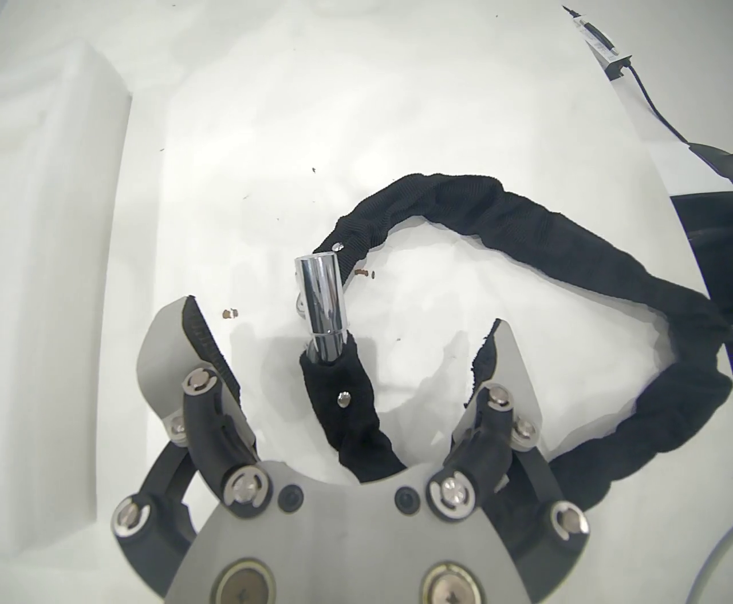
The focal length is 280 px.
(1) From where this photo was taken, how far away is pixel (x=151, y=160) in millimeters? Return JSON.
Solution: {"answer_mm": 184}
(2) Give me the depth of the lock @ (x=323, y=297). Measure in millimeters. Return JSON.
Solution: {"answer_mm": 113}
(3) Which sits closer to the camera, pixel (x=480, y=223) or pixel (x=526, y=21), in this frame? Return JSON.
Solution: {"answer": "pixel (x=480, y=223)"}
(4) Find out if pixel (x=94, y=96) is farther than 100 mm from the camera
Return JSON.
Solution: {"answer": true}
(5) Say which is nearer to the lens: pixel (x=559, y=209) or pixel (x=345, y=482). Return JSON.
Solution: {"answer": "pixel (x=345, y=482)"}
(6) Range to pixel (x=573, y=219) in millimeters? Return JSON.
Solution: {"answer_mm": 161}
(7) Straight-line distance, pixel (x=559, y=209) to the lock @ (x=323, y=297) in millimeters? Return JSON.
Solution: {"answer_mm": 158}
